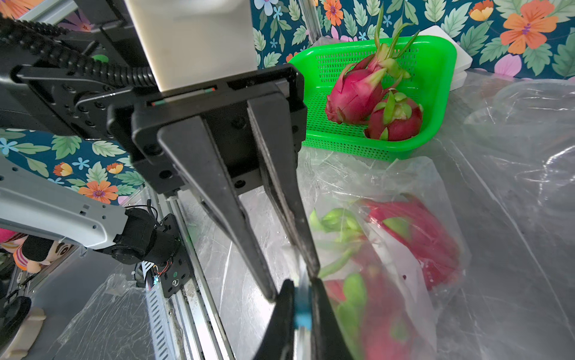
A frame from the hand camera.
- Which is closer: point (529, 85), point (285, 316)?
= point (285, 316)
- I want to know how far point (237, 90) is from the camera. I need it in centimeters. Digits only.
= 10.9
- Is distance camera to point (131, 196) smaller than 100 cm? (yes/no)
= Yes.
